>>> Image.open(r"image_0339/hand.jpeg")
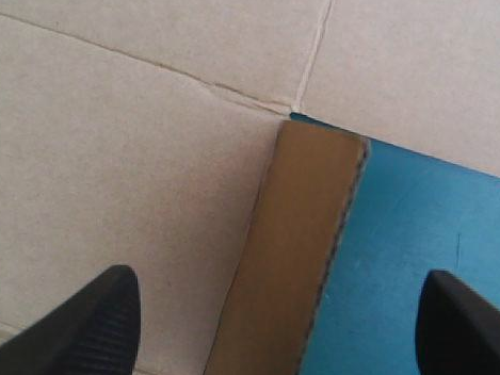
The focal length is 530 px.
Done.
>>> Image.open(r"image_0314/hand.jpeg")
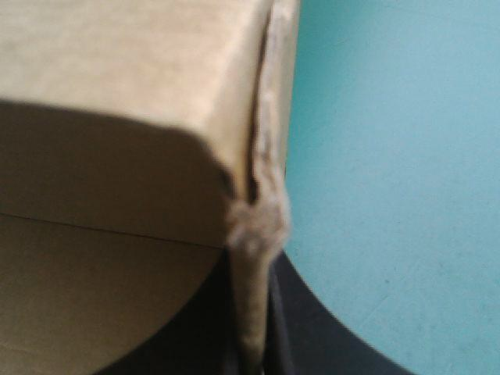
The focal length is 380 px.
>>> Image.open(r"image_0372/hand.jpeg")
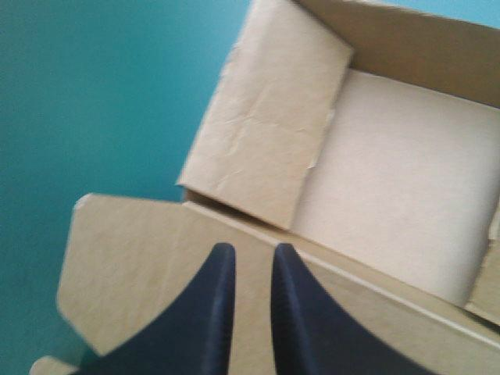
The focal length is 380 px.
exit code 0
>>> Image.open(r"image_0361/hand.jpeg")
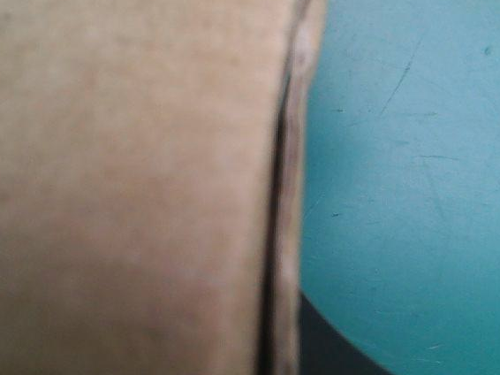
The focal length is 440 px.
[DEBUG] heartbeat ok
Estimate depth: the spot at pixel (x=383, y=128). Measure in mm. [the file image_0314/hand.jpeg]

From the lens, the spot at pixel (x=383, y=128) is about 282 millimeters away.

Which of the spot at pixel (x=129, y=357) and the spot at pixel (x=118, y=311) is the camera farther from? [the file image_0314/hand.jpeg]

When the spot at pixel (x=129, y=357) and the spot at pixel (x=118, y=311) are compared by camera distance, the farther is the spot at pixel (x=118, y=311).

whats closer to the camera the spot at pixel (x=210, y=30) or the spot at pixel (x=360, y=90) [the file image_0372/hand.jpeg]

Looking at the spot at pixel (x=210, y=30) and the spot at pixel (x=360, y=90), what sits nearer the lens is the spot at pixel (x=360, y=90).

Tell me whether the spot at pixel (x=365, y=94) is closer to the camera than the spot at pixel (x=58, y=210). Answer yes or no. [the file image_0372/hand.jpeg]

yes

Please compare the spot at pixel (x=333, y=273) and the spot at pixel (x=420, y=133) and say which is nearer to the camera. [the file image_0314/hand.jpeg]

Comparing the spot at pixel (x=333, y=273) with the spot at pixel (x=420, y=133), the nearer to the camera is the spot at pixel (x=333, y=273).

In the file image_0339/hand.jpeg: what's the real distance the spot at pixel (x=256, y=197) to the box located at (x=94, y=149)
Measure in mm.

distance from the spot at pixel (x=256, y=197) to the box located at (x=94, y=149) is roughly 57 millimeters

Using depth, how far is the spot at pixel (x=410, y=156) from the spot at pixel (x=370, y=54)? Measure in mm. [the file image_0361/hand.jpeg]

The distance separating the spot at pixel (x=410, y=156) and the spot at pixel (x=370, y=54) is roughly 55 millimeters.

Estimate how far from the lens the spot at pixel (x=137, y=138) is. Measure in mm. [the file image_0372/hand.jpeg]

Seen from the camera, the spot at pixel (x=137, y=138) lies at a depth of 424 millimeters.

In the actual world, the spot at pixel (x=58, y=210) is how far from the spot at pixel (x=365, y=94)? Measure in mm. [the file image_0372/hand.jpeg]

The spot at pixel (x=365, y=94) lies at a distance from the spot at pixel (x=58, y=210) of about 341 millimeters.

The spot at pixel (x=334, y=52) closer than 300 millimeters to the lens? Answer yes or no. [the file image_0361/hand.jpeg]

yes

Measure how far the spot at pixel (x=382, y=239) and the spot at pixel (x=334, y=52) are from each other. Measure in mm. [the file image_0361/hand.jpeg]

The 3D distance between the spot at pixel (x=382, y=239) and the spot at pixel (x=334, y=52) comes to 100 millimeters.

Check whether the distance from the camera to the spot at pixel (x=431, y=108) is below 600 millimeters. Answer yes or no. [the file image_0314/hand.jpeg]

yes

